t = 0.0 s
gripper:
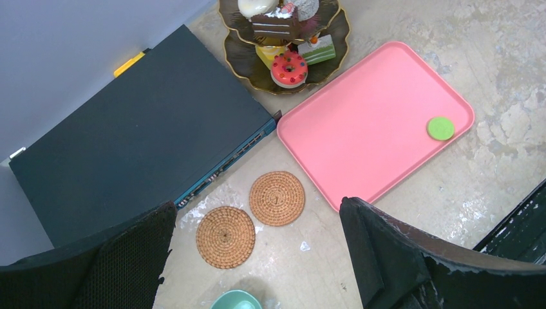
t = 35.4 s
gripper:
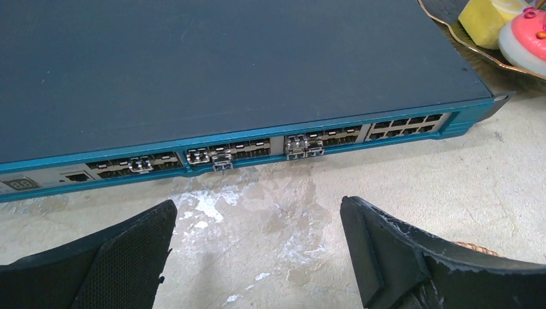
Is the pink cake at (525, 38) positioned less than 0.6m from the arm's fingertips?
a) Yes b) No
a
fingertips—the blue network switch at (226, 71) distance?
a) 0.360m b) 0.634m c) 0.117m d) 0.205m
c
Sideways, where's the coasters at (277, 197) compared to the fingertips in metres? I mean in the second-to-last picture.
0.008m right.
